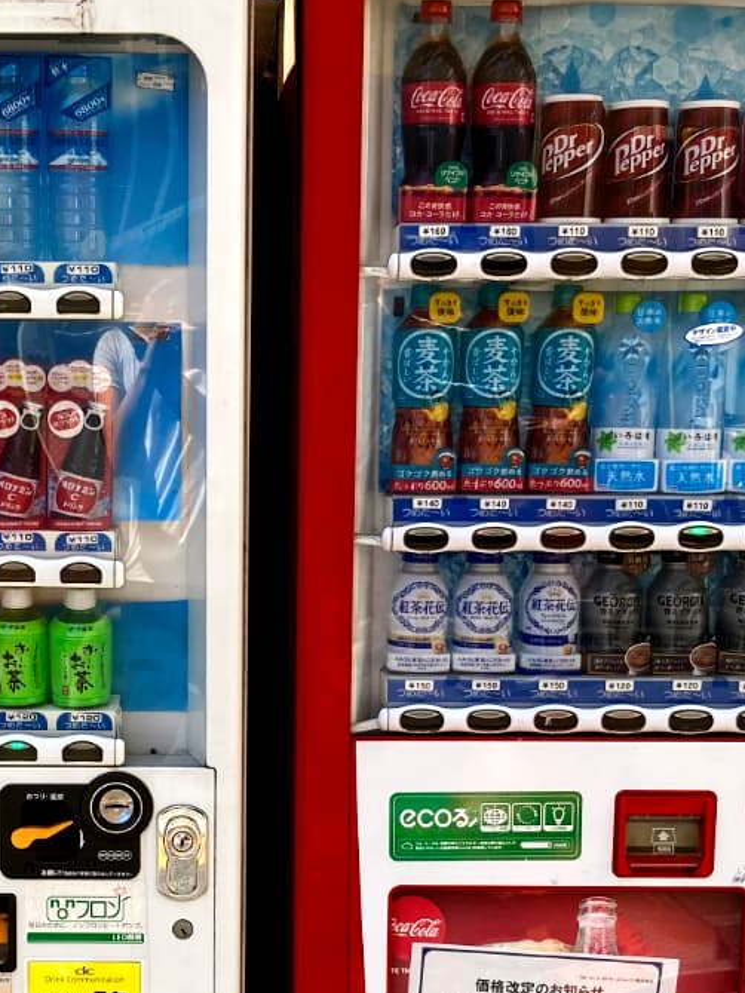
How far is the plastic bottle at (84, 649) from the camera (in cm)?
214.8
